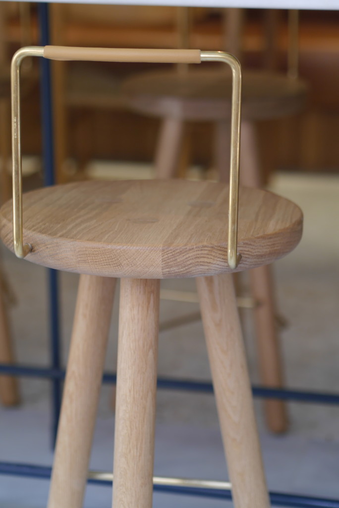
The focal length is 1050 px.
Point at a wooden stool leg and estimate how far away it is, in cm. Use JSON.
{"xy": [263, 299], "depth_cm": 197.9}
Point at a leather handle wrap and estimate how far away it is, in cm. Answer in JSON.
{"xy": [121, 55], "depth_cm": 123.3}
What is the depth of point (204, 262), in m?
1.269
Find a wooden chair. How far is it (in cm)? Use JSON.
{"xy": [213, 106], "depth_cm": 184.9}
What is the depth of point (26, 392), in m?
2.176
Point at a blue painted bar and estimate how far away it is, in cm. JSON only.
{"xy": [49, 180], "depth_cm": 179.7}
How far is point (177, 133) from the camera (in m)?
1.969
